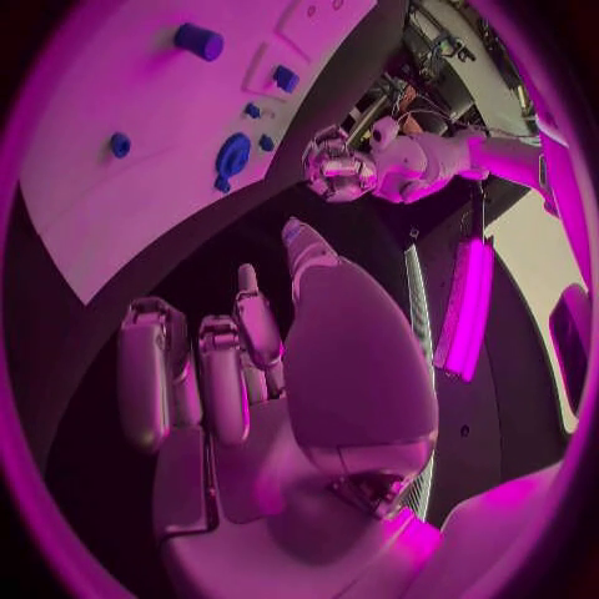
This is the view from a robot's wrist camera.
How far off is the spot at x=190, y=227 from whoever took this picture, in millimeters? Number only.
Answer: 252
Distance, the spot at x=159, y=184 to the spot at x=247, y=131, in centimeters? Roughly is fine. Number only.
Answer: 14
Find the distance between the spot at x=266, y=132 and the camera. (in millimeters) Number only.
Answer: 234
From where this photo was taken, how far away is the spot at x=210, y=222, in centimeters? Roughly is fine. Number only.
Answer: 31
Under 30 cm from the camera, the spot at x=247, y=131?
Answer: yes
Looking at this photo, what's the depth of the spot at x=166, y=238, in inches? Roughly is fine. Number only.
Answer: 8
